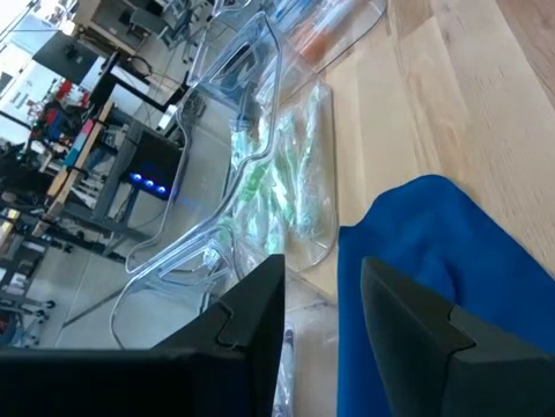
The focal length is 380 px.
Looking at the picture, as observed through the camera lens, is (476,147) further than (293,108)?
No

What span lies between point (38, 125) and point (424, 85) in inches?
165.17

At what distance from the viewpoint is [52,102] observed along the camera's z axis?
12.569 feet

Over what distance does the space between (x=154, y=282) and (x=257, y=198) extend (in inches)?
5.58

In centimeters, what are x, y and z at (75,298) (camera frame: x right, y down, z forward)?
(-227.3, 101.3, 430.6)

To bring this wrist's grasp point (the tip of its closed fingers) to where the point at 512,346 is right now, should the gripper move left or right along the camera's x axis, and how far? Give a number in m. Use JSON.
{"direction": "right", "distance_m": 0.021}

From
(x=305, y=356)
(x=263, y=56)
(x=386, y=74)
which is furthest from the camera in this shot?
(x=263, y=56)

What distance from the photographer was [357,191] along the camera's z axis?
0.31 m

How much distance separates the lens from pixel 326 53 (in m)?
0.46

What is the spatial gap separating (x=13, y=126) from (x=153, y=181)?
5.399 feet

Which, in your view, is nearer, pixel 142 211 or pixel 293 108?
pixel 293 108

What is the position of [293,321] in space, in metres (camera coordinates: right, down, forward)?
(0.013, 0.089, 0.294)

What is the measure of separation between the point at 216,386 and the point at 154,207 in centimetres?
407.7

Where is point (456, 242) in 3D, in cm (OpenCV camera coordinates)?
(10.7, 2.0, 21.8)

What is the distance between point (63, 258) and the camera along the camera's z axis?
5.19 metres

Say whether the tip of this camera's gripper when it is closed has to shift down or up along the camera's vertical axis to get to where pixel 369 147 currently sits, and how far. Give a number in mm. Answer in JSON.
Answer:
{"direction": "up", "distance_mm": 73}

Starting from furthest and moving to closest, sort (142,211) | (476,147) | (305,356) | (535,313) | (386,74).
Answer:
(142,211) → (386,74) → (305,356) → (476,147) → (535,313)

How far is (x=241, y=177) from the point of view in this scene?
43.1 centimetres

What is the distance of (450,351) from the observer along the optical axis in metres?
0.06

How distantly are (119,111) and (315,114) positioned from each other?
160.39 inches

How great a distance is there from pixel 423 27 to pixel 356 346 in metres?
0.29

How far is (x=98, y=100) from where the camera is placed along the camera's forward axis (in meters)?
4.00

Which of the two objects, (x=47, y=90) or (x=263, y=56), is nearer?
(x=263, y=56)

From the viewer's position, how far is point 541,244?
0.18 meters

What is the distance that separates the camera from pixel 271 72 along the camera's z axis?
1.652 ft

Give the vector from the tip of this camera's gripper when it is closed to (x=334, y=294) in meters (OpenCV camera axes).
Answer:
(0.027, 0.044, 0.167)

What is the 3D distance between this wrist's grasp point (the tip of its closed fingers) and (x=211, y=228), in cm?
15.3
